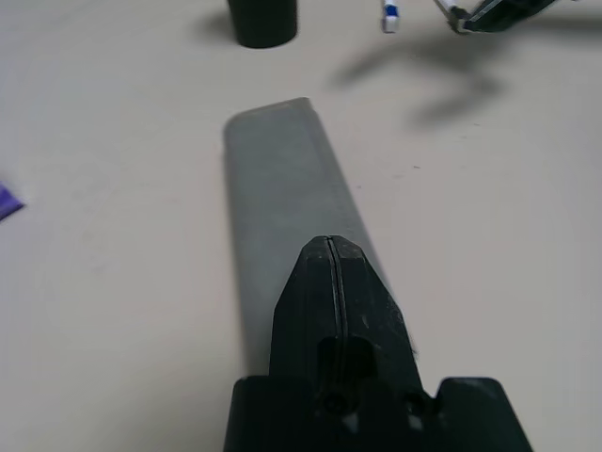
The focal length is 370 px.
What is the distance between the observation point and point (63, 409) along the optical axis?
141 millimetres

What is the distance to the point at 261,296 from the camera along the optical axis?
0.144m

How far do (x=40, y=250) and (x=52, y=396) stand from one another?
8.4 centimetres

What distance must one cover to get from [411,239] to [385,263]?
0.019 meters

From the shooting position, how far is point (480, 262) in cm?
16.7

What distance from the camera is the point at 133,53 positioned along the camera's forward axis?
34.1 centimetres

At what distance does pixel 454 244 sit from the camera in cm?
17.4

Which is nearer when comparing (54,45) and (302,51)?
(302,51)

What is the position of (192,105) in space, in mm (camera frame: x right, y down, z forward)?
(-82, -90, 274)

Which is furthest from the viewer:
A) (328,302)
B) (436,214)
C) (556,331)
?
(436,214)

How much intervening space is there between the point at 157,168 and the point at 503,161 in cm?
20.6

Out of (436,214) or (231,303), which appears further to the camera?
(436,214)

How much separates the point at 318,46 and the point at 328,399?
0.319m

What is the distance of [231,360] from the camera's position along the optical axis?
14.5 cm

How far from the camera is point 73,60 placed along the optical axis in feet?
1.117

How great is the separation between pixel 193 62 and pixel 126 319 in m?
0.243

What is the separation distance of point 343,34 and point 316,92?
0.101m

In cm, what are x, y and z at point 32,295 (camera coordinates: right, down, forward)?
(-13.1, 3.3, 17.6)

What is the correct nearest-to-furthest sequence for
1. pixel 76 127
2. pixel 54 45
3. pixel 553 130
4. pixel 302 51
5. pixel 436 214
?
pixel 436 214 → pixel 553 130 → pixel 76 127 → pixel 302 51 → pixel 54 45

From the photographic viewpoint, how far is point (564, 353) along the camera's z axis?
13.8 cm

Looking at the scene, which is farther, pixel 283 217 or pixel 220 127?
pixel 220 127

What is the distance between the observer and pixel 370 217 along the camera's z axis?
0.621 feet

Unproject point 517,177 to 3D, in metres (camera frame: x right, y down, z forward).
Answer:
(0.117, -0.027, 0.199)
